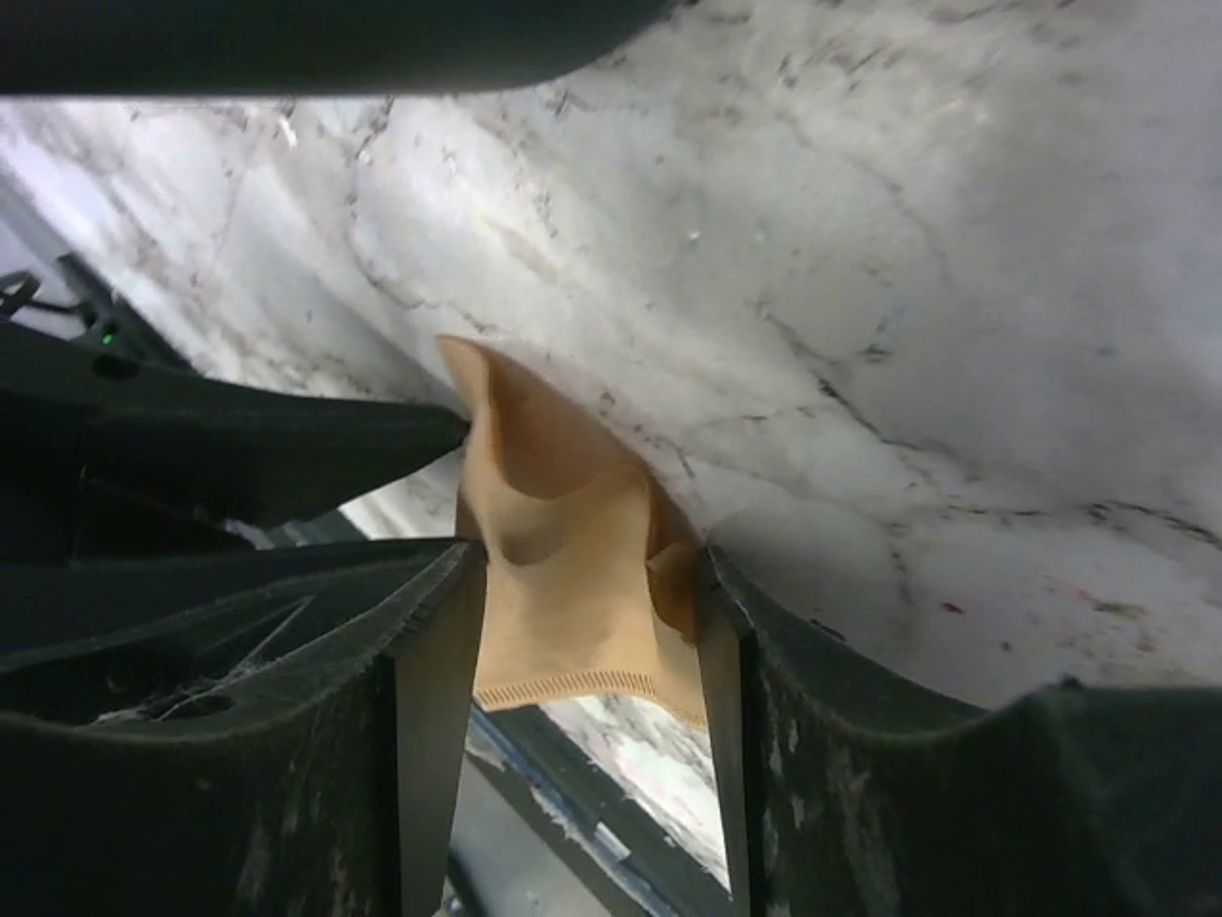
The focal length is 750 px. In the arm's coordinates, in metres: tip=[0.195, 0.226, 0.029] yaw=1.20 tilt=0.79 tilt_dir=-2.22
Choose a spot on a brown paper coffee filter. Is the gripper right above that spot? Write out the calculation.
Brown paper coffee filter: pixel (592, 549)
Spot straight below the gripper: (608, 546)
Offset right in the image ≈ -0.004 m
Offset up in the image ≈ -0.003 m
Image right, in the arm's axes = (cos(yaw), sin(yaw)) = (cos(1.20), sin(1.20)) = (0.362, 0.932)
Image up, in the arm's axes = (-sin(yaw), cos(yaw)) = (-0.932, 0.362)
Move = offset right × image right + offset up × image up = -0.004 × (0.362, 0.932) + (-0.003) × (-0.932, 0.362) = (0.001, -0.005) m
New position = tip + move = (0.195, 0.226) + (0.001, -0.005) = (0.196, 0.221) m
Distance to move = √(0.001² + (-0.005)²) = 0.005 m
Lined up (within 0.02 m)? 0.005 < 0.02, so yes
